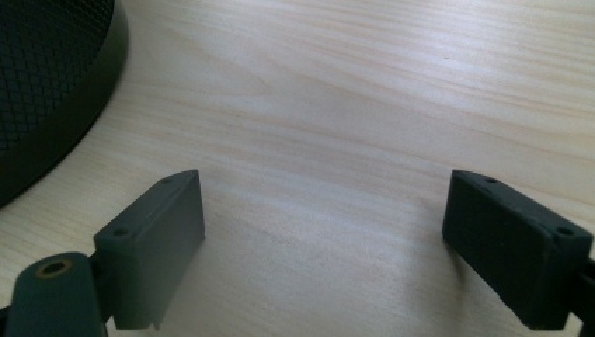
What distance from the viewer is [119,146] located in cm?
13.2

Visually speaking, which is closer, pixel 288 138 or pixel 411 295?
pixel 411 295

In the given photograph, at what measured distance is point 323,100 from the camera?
14.3cm

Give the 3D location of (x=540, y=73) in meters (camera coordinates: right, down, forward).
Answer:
(0.122, -0.047, 0.151)

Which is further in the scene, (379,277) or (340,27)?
(340,27)

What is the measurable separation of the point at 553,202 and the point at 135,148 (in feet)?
0.57

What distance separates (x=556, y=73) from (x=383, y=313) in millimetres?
148

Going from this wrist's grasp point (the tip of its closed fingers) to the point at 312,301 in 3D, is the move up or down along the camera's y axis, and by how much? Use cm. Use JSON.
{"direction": "down", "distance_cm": 3.8}

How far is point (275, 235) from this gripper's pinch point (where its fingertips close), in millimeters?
25

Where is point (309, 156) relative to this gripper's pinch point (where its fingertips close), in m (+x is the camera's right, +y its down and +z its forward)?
(-0.004, -0.011, 0.016)

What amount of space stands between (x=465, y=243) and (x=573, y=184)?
0.07m

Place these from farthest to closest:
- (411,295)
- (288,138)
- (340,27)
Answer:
(340,27), (288,138), (411,295)

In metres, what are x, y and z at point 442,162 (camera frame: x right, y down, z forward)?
(0.061, -0.002, 0.127)

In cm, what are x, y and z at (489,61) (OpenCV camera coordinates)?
(9.8, -5.5, 15.5)

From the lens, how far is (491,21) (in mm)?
170

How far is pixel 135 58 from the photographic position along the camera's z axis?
15.6cm

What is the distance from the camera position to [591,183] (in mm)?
123

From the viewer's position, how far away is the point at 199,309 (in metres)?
0.10

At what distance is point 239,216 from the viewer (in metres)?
0.12

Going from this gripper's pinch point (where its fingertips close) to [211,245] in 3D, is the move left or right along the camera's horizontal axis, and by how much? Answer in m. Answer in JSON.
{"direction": "left", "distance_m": 0.040}

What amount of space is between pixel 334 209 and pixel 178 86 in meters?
0.10

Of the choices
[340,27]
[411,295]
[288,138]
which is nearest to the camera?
[411,295]

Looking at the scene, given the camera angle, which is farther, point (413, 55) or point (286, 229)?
point (413, 55)

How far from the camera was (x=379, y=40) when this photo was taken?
163 mm

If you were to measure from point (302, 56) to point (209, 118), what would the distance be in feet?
0.19

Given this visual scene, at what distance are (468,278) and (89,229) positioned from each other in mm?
140

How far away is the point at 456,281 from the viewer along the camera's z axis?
0.345ft
